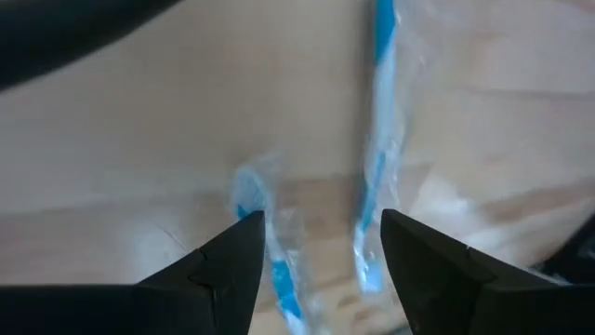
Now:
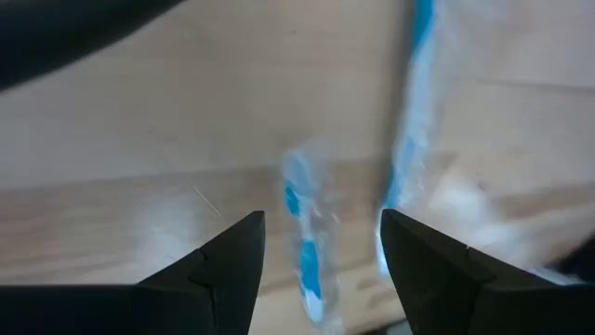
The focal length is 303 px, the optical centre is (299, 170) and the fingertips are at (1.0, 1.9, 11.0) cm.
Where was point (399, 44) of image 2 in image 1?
[361, 53]
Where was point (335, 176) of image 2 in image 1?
[300, 193]
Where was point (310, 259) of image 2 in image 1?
[284, 280]
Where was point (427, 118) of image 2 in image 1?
[397, 126]
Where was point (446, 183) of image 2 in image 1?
[424, 194]
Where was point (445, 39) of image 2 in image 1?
[409, 45]
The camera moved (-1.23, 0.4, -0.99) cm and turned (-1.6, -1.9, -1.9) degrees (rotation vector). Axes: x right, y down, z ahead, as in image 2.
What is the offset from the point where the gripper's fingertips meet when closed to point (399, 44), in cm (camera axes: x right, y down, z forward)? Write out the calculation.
Same point in image 1: (361, 53)
Lens distortion: small
With the camera's turn undone = (361, 53) rotated by (1.6, 1.9, 1.9) degrees = (376, 45)
Disparity in x = 376 - 399 = -23 px
Pixels from centre = 376 - 299 = 77 px
Depth = (focal length · move right - pixels from centre · move ahead) / disparity = (303 · (-1.23) - 77 · (-0.99)) / (-23) = (-372.69 - (-76.23)) / (-23) = -296.46 / (-23) = 12.9 cm
Right of the camera = (x - centre x) · depth / focal length = (399 - 299) · 12.9 / 303 = 4.3 cm
Down from the camera = (y - centre y) · depth / focal length = (44 - 170) · 12.9 / 303 = -5.4 cm
Offset = (right, down, depth) - fingertips = (4.3, -5.4, 12.9) - (1.0, 1.9, 11.0) = (3.3, -7.3, 1.9) cm
Between the fingers? no
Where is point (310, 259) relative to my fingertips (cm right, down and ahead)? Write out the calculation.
Same point in image 1: (284, 280)
Lens distortion: small
With the camera's turn undone = (284, 280) rotated by (1.6, 1.9, 1.9) degrees = (291, 270)
Disparity in x = 291 - 310 = -19 px
Pixels from centre = 291 - 299 = -8 px
Depth = (focal length · move right - pixels from centre · move ahead) / disparity = (303 · (-1.23) - (-8) · (-0.99)) / (-19) = (-372.69 - 7.92) / (-19) = -380.61 / (-19) = 20.0 cm
Right of the camera = (x - centre x) · depth / focal length = (310 - 299) · 20.0 / 303 = 0.7 cm
Down from the camera = (y - centre y) · depth / focal length = (259 - 170) · 20.0 / 303 = 5.9 cm
Offset = (right, down, depth) - fingertips = (0.7, 5.9, 20.0) - (1.0, 1.9, 11.0) = (-0.3, 4.0, 9.0) cm
Between the fingers? no
